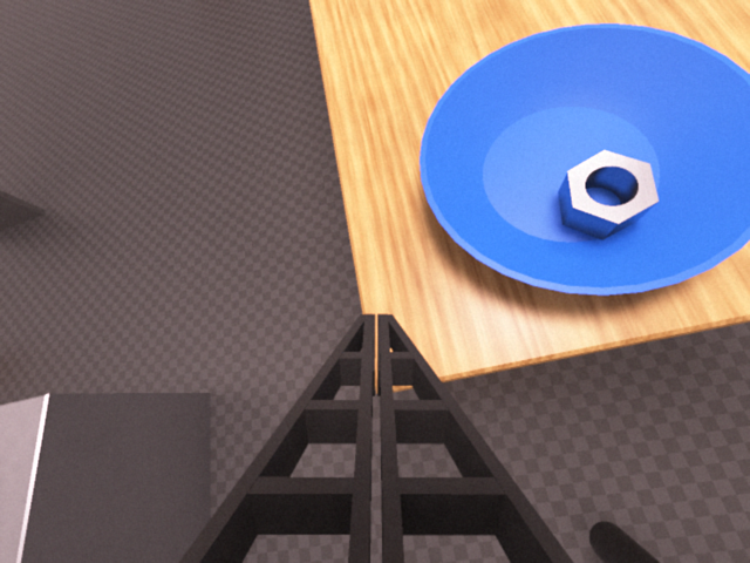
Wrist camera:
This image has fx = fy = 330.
**how far ahead of the gripper tips is the plate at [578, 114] along its axis
Answer in a sentence.**
Along where the gripper points, the separation between its tips and the plate is 10.2 cm.

**What is the remaining forward travel for the fingers to reach the nut? Answer in a sentence.**
In the gripper's forward direction, the gap from the tips to the nut measures 6.2 cm.

**fingertips—the surface at [369, 79] distance? Answer in a sentence.**
The gap between the jaw tips and the surface at [369, 79] is about 19.4 cm.

**Give the lateral move that would center the gripper on the plate. Answer in a sentence.**
The left/right displacement of the plate relative to the tool tip is 10.9 cm to the right.

**depth of the surface at [700, 107]
Answer in a sentence.**
The distance from the camera to the surface at [700, 107] comes out to 15.2 cm.

**how far left or right do the fingers have to go to be in line with the nut
Answer in a sentence.**
The side offset from the fingertips to the nut works out to 11.1 cm to the right.

**Check the distance from my fingertips to the surface at [539, 94]. Answer in a sentence.**
The Euclidean distance from the gripper fingertips to the surface at [539, 94] is 16.5 cm.

**Up-down offset from the TCP line to the nut, per the wrist camera? Answer in a sentence.**
Measured in the wrist cam image, the nut's vertical distance from the end effector's aim line is 4.1 cm up.

